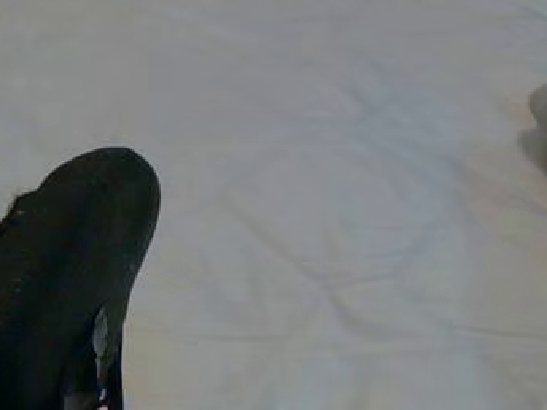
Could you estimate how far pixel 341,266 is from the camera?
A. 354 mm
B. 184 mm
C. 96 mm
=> A
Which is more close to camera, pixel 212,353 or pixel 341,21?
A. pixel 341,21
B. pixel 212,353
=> B
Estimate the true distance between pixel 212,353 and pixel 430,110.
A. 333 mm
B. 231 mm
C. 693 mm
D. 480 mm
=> B
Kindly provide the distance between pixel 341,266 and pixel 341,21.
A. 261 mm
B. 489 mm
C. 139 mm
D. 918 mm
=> A
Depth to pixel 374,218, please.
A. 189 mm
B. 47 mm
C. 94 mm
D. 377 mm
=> D
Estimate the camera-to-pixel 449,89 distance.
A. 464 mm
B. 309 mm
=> A
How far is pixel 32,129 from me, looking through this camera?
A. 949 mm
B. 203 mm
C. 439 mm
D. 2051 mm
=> C
